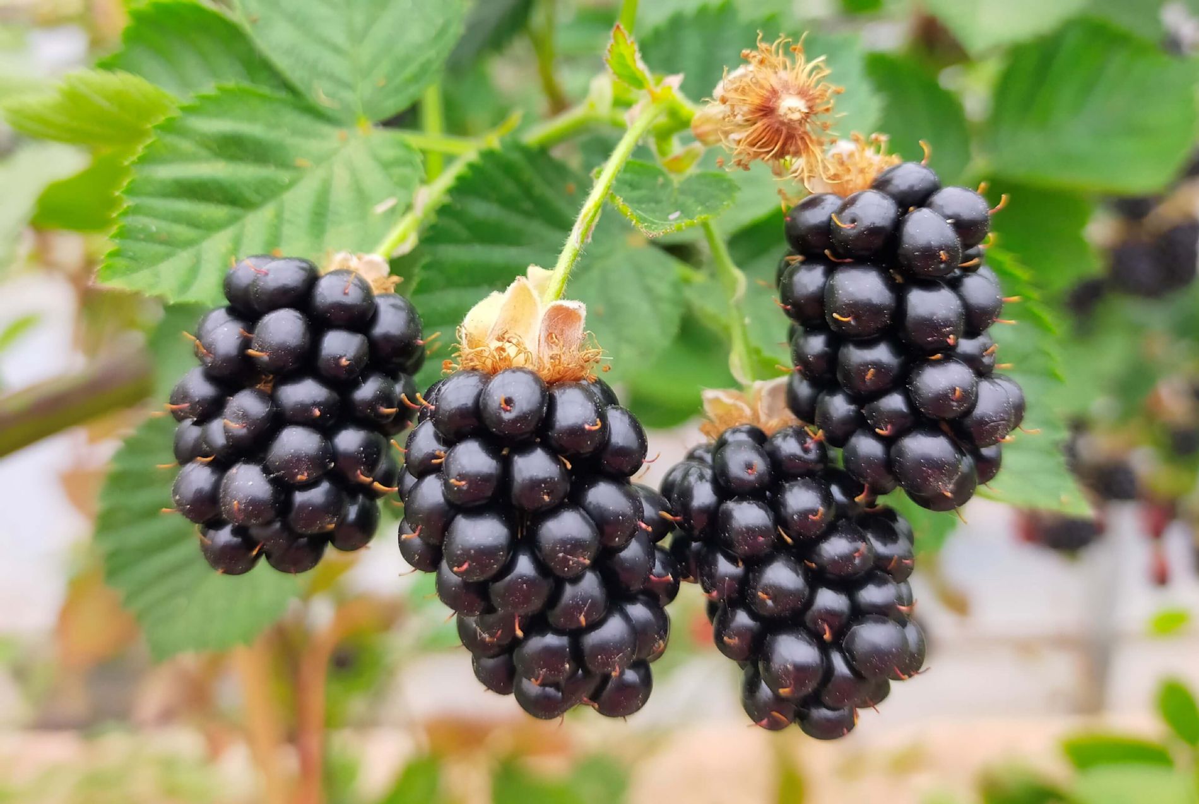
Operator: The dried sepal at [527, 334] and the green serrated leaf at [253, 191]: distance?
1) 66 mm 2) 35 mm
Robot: 2
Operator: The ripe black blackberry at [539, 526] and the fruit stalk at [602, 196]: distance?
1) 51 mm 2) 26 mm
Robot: 2
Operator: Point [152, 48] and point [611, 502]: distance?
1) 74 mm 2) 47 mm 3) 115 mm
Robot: 1
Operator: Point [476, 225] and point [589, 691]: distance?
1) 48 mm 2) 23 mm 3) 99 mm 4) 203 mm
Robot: 1
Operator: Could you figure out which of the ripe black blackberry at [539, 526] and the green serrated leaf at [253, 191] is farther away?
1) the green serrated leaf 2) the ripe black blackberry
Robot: 1
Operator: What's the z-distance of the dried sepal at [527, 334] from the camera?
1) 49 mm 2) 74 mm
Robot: 2
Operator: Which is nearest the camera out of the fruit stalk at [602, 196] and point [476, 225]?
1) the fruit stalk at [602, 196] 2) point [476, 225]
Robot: 1
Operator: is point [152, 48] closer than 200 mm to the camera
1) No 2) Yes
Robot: 2
